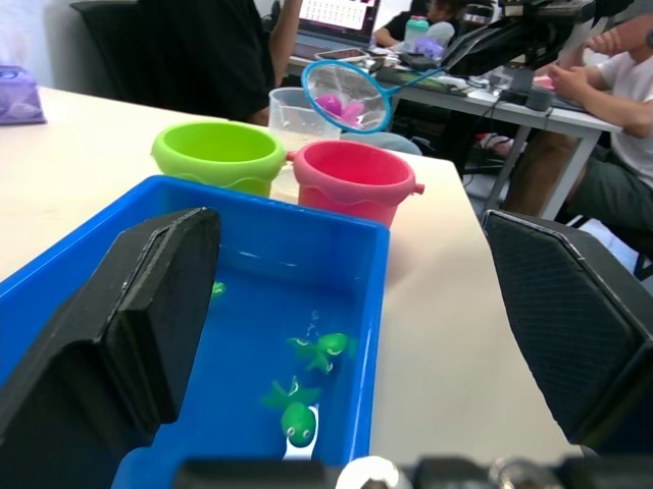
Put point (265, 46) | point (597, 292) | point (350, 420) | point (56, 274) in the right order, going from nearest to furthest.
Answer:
point (597, 292) → point (350, 420) → point (56, 274) → point (265, 46)

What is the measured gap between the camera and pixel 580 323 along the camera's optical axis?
0.065 metres

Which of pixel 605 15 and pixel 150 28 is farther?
pixel 150 28

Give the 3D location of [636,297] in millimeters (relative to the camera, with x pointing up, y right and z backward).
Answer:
(-8, 48, -60)

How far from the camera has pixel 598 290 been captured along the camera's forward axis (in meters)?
0.062

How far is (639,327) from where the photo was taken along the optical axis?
5.6 centimetres

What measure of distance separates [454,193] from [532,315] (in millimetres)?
541

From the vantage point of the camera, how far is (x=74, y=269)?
0.803ft

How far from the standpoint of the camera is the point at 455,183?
24.62 inches

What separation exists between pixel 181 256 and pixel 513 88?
1.400 meters

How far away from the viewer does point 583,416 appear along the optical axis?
6.6 cm

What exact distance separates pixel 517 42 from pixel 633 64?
130.1cm

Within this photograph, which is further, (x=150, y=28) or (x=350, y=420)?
(x=150, y=28)

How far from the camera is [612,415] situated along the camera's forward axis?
0.062m

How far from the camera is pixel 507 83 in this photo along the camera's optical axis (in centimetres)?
125.6

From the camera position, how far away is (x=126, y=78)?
0.854 m

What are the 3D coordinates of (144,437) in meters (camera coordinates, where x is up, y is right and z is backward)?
(-0.033, -0.030, -0.067)

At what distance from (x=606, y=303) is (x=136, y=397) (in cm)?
7.4

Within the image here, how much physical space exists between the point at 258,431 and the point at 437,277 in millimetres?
237

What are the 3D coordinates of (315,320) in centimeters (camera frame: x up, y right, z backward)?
(-5.7, -0.6, -29.5)

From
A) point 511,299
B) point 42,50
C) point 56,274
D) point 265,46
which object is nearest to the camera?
point 511,299

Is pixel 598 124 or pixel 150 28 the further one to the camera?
pixel 598 124

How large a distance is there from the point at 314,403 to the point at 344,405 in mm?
49
